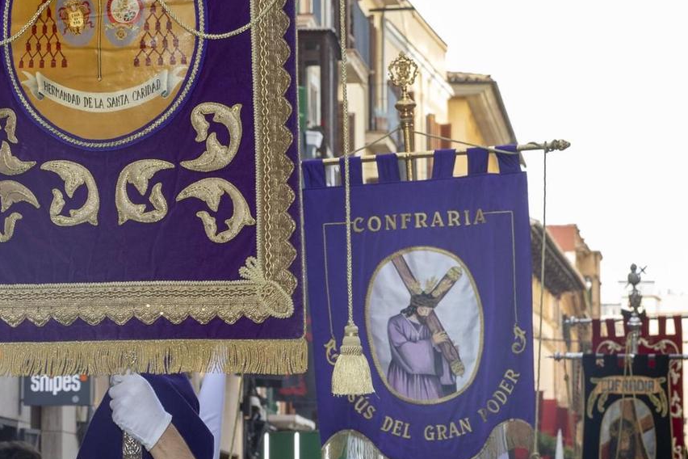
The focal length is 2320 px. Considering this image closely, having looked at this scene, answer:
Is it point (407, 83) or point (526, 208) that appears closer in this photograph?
point (526, 208)

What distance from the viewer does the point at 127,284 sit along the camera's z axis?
20.6 ft

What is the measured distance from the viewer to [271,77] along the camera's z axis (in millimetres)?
6433

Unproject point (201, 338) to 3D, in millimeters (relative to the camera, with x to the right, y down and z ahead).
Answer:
(-383, 293, 6232)

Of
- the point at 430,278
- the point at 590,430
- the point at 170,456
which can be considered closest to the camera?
the point at 170,456

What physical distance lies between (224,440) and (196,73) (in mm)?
23688

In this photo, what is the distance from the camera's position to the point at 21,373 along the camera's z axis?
6.34 metres

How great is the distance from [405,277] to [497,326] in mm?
546

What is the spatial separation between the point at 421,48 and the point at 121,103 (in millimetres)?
55751

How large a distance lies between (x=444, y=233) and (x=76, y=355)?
588 cm

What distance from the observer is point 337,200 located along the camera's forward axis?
472 inches

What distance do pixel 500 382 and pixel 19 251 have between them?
5.59 metres

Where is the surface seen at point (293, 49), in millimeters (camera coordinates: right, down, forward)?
(-139, -494, 6383)

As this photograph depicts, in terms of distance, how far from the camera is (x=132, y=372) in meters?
6.19

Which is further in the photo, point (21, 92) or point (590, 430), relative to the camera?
point (590, 430)

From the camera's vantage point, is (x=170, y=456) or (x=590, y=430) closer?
(x=170, y=456)

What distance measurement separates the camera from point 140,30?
6.45m

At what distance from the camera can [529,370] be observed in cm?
1158

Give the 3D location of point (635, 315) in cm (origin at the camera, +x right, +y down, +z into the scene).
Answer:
(257, 76, 2072)

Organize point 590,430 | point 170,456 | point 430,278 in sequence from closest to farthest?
point 170,456
point 430,278
point 590,430

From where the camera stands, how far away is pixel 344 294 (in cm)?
1190

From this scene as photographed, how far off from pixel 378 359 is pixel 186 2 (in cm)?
550

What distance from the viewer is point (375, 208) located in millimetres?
12038
